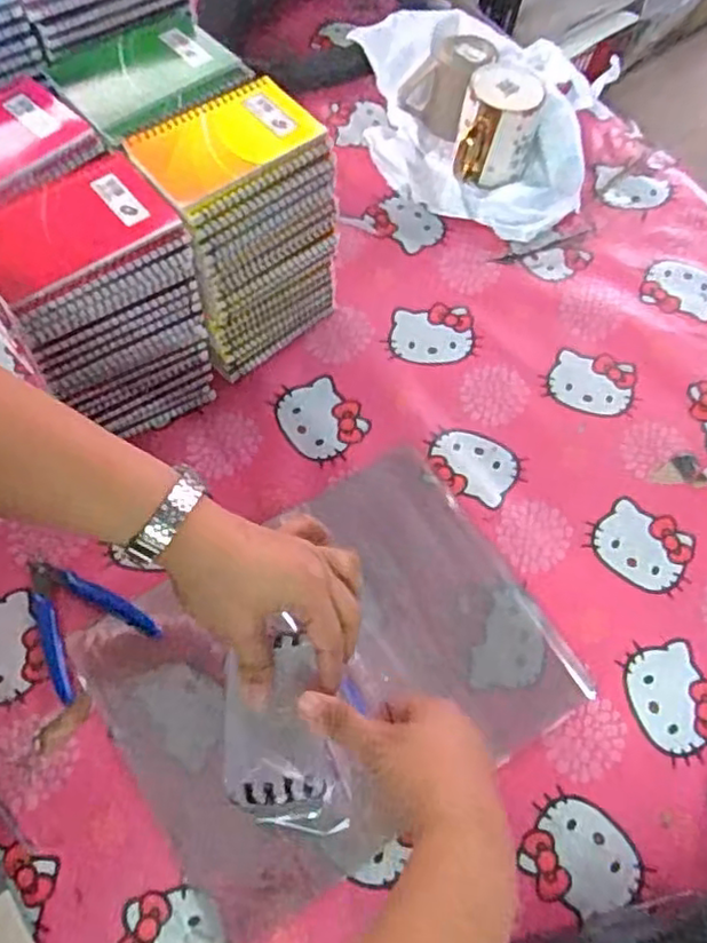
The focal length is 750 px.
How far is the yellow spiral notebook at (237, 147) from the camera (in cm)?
56.9
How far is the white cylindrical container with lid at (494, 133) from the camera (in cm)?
79.4
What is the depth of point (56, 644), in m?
0.580
